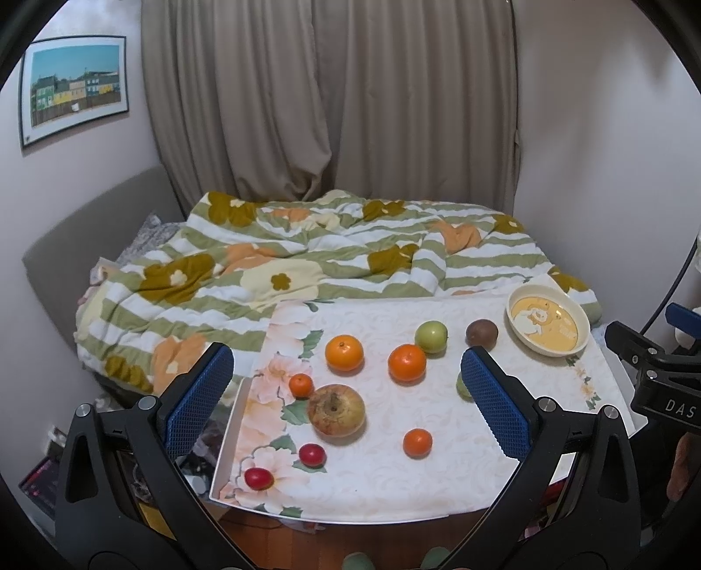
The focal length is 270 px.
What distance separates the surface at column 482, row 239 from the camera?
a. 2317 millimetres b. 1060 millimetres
b.
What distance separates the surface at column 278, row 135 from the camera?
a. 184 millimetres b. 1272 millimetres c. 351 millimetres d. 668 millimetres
b.
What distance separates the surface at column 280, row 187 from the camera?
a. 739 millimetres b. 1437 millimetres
b.
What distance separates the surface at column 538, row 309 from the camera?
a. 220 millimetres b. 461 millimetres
b.
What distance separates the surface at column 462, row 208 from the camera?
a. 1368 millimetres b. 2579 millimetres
a.
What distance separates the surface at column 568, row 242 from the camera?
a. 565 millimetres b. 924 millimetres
b.
